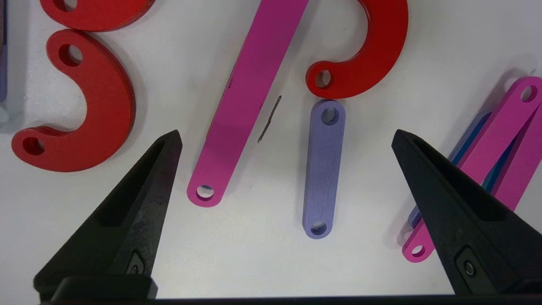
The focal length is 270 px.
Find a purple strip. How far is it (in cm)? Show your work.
Pixel: (323, 168)
Edges: (306, 167), (339, 170)
Size in the image = √((339 − 306)² + (170 − 167)²) = 33 px
Actual size ≈ 1.9 cm
Distance = focal length × actual size ÷ size in the image = 270 × 1.9 ÷ 33 = 15.5 cm
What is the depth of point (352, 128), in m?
0.16
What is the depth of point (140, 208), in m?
0.08
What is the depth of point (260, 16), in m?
0.12
